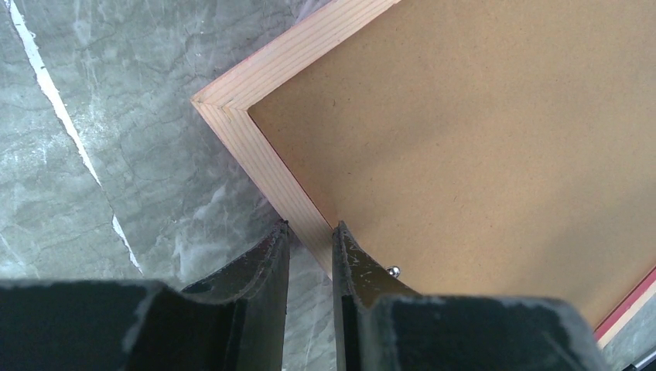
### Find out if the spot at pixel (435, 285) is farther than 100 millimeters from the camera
Yes.

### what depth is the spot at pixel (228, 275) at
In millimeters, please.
85 millimeters or so.

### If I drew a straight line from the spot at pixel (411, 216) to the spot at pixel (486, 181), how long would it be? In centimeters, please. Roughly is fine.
roughly 5 centimeters

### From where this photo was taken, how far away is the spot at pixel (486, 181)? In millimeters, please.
Depth: 195 millimeters.

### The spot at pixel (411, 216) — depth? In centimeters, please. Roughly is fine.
It's roughly 18 centimeters from the lens.

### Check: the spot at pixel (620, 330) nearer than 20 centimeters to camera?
No.

